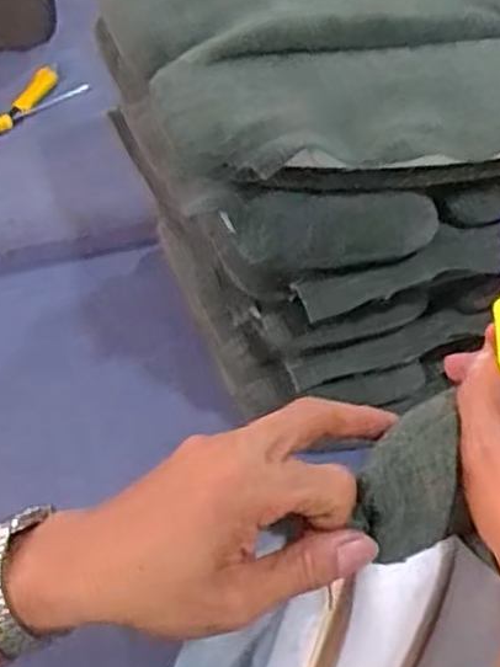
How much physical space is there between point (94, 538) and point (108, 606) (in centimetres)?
2.9

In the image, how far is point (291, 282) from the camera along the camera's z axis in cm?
70.6

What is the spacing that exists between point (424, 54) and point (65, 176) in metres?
0.618

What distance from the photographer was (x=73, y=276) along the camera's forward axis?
1111mm

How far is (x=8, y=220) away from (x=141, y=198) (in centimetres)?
20.1

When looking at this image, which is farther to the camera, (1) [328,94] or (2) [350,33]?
(2) [350,33]

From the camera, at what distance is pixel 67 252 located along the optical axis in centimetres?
113.5

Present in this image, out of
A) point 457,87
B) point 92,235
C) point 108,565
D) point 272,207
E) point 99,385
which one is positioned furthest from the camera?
point 92,235

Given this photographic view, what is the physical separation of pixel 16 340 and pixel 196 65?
0.458 meters

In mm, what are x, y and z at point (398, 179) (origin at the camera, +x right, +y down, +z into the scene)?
(125, -131, 687)

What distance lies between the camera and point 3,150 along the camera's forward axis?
123.7 cm

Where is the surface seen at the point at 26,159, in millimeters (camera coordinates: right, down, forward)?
(-345, -269, 1228)

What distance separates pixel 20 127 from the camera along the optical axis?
1.278m

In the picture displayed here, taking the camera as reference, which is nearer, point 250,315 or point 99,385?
point 250,315

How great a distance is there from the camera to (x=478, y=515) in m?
0.338

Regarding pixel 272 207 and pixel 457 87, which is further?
pixel 457 87

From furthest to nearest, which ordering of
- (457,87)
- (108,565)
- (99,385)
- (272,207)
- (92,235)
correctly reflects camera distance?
(92,235) > (99,385) > (457,87) > (272,207) > (108,565)

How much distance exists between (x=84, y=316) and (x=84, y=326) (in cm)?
2.1

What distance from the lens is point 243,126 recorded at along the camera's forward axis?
0.637 m

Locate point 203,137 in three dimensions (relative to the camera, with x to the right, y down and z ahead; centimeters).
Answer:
(-3.7, -15.7, 63.9)

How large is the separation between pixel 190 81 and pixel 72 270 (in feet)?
1.555

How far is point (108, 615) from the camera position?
1.095 feet

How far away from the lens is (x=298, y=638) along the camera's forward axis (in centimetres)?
38.1
